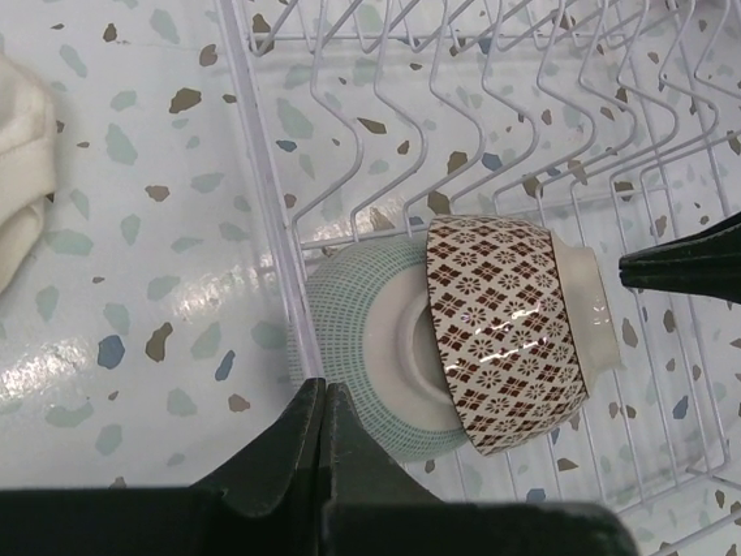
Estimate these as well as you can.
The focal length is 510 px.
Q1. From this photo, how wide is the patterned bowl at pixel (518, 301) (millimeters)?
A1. Around 70 millimeters across.

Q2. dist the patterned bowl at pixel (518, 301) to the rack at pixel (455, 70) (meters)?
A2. Straight line: 0.196 meters.

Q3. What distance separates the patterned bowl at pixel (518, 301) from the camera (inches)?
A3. Roughly 7.6 inches.

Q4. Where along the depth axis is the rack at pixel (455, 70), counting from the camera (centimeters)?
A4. Approximately 32.0 centimeters.

